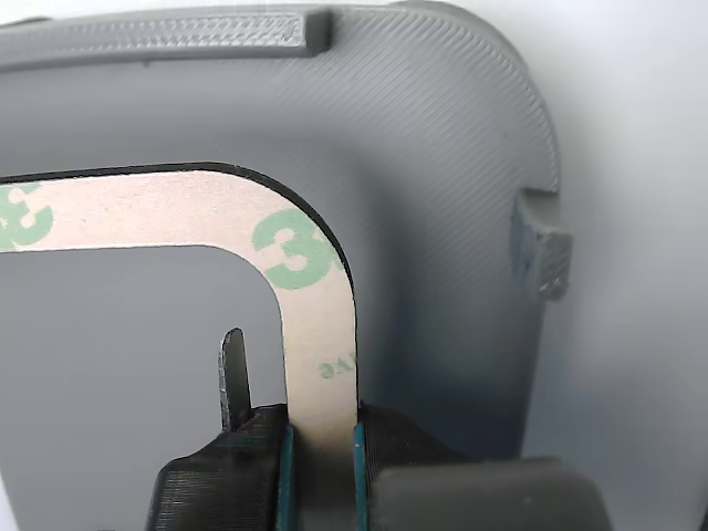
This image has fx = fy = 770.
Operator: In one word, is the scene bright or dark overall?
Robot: Bright
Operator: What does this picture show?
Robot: A black gripper is over a curved strip with pale backing and green printing, with a gray plastic part with rounded corners behind it on a white surface.
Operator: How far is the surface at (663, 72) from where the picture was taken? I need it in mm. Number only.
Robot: 170
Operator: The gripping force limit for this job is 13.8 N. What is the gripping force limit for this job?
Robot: The gripping force limit is 13.8 N.
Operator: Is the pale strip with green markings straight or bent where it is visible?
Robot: It bends around a rounded corner.
